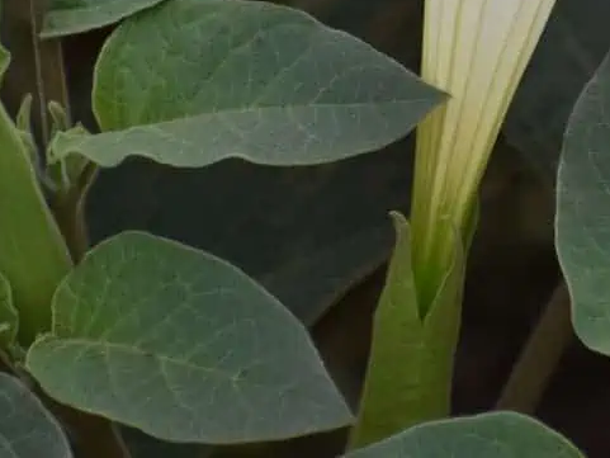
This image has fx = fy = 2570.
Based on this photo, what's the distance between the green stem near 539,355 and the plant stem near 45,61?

Around 15.8 centimetres.

